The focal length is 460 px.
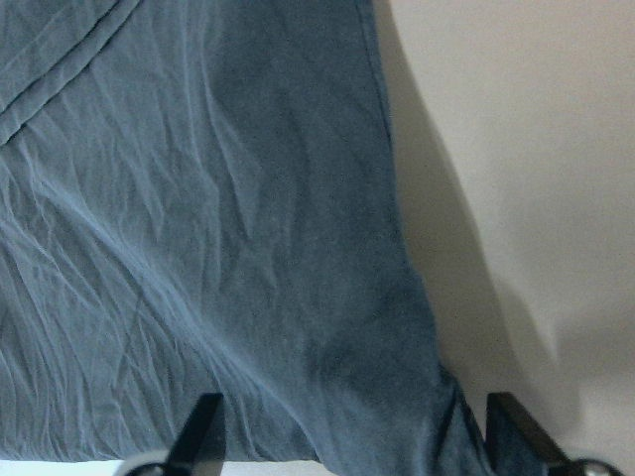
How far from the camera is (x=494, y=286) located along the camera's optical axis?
0.555 feet

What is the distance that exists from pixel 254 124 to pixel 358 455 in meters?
0.143

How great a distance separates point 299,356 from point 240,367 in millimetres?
35

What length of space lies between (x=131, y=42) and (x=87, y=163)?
0.244ft

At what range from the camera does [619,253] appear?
149mm

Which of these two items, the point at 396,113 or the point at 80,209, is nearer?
the point at 396,113

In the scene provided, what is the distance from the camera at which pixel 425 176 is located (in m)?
0.177

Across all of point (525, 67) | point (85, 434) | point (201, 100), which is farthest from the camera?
point (85, 434)

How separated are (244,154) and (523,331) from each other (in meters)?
0.133

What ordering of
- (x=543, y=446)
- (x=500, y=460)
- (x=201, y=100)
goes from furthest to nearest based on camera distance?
(x=201, y=100), (x=500, y=460), (x=543, y=446)

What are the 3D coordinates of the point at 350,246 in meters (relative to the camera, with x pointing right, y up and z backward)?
(0.013, -0.004, -0.187)

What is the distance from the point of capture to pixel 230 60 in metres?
0.198

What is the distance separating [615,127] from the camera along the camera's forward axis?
5.73 inches

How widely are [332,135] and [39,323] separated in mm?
251

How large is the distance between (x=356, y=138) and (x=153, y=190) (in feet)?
0.392

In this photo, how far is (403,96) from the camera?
0.585 feet

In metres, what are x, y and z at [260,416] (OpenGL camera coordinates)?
(-0.028, -0.087, -0.221)

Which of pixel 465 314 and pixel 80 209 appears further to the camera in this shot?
pixel 80 209

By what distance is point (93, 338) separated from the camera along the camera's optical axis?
28.1cm

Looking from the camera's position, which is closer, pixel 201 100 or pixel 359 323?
pixel 359 323

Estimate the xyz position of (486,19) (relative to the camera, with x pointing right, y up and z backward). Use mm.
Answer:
(58, 76, -159)

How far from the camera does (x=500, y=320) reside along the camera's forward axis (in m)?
0.169

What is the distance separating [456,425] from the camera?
0.167 metres
